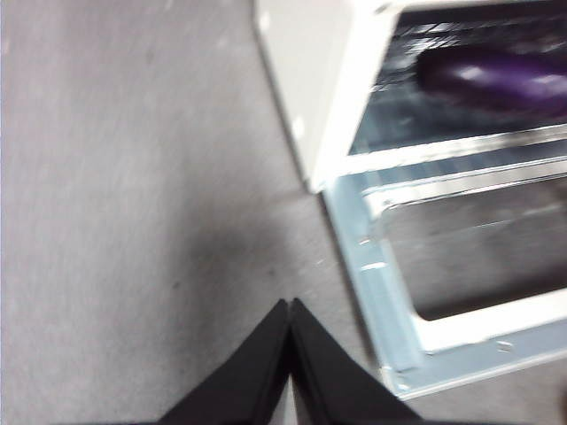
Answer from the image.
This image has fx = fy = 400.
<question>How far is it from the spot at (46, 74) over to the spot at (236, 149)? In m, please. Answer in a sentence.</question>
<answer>Taking depth into account, the spot at (46, 74) and the spot at (236, 149) are 0.204 m apart.</answer>
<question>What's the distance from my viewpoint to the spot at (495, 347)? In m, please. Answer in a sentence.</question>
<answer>The camera sees the spot at (495, 347) at a depth of 0.270 m.</answer>
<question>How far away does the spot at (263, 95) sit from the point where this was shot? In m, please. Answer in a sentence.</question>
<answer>The distance from the camera to the spot at (263, 95) comes out to 0.409 m.</answer>
